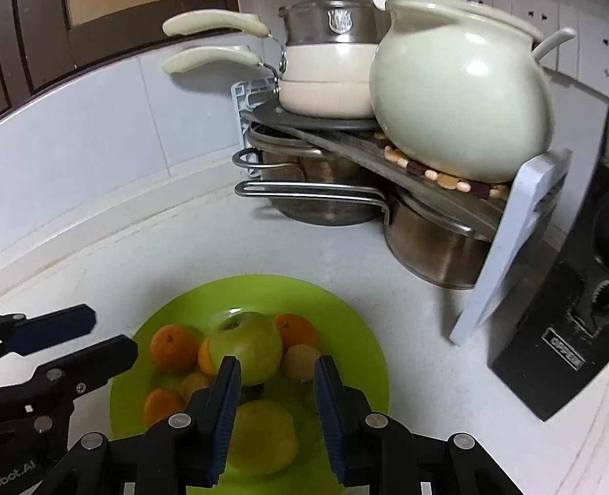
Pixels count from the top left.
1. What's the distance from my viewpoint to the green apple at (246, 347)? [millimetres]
171 millimetres
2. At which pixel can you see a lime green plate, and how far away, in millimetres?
(349, 333), 233 millimetres
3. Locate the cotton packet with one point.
I don't see a cotton packet.
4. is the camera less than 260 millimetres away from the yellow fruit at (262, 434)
Yes
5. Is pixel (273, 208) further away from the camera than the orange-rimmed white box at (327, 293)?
This photo doesn't show any orange-rimmed white box.
